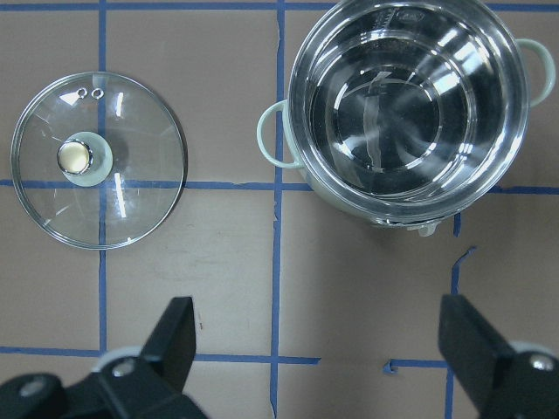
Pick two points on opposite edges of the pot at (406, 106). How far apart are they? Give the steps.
Physical span ≈ 23.8 cm
Edges: (303, 44), (511, 163)
Span in pixels = √((511 - 303)² + (163 - 44)²) = 240 px
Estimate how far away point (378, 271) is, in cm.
55.2
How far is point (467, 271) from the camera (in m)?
0.549
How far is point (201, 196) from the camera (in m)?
0.554
